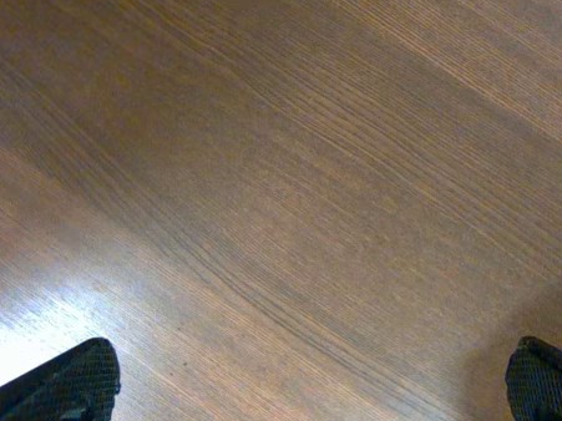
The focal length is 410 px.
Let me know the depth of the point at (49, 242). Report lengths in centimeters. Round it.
Maybe 41 centimeters.
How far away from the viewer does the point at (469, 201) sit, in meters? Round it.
The point at (469, 201) sits about 0.34 meters away.
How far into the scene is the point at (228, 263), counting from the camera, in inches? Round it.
The point at (228, 263) sits about 15 inches away.
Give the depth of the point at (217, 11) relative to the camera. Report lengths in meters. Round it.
It's about 0.38 meters away.
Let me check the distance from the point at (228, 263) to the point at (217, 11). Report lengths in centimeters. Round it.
Around 23 centimeters, point to point.
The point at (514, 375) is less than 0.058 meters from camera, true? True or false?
false
